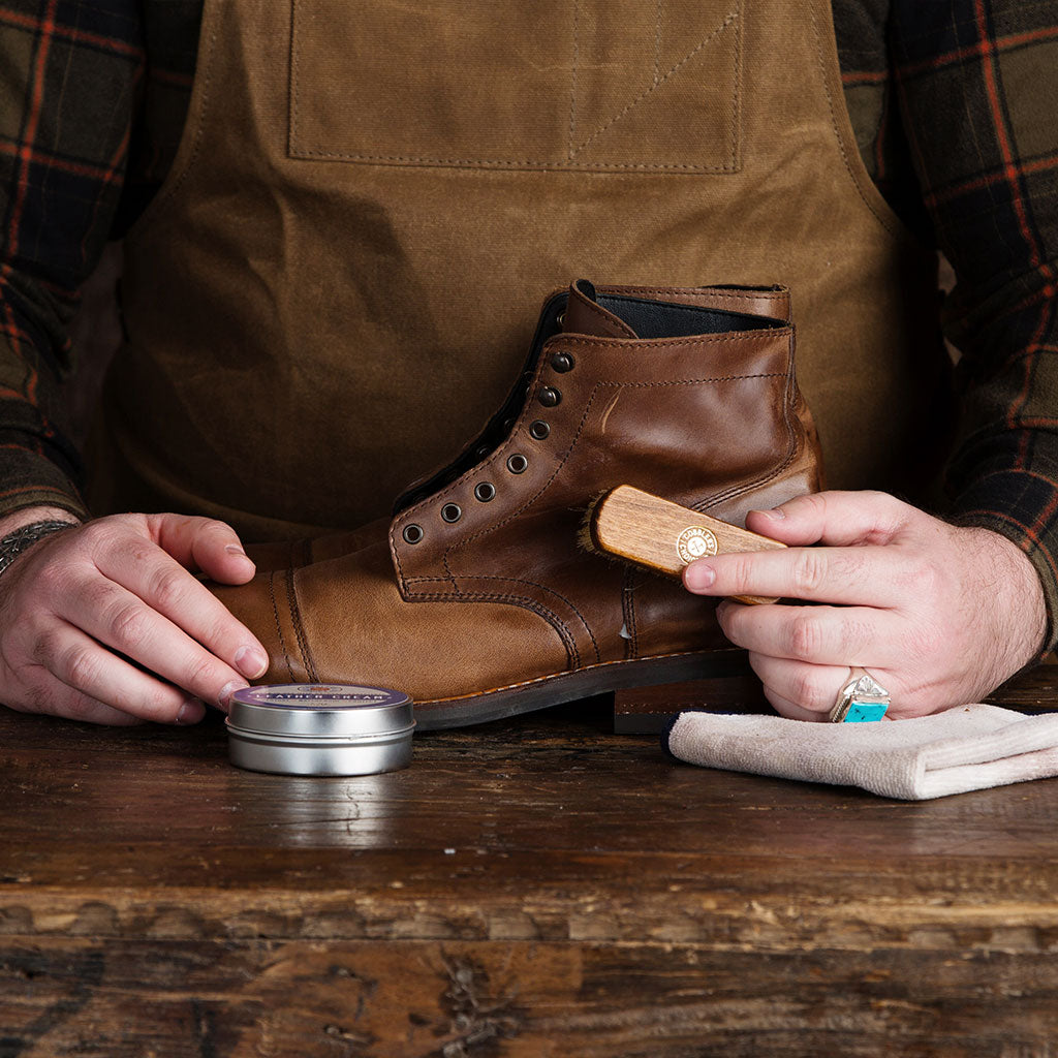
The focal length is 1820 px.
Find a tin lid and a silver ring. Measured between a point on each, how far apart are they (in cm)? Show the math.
Tin lid: pixel (320, 711), depth ≈ 73.8 cm
Silver ring: pixel (860, 699), depth ≈ 79.6 cm
Offset in the image plane ≈ 22.9 cm
Depth offset = 79.6 − 73.8 = 5.8 cm
Total distance = √(offset in the image plane² + depth offset²) = √(22.9² + 5.8²) = 23.6 cm
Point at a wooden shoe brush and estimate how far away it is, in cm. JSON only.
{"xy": [663, 533], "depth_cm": 78.9}
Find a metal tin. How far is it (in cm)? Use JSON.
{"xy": [319, 730], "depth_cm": 74.0}
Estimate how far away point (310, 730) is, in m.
0.739
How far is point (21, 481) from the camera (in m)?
0.945
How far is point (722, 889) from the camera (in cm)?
63.8
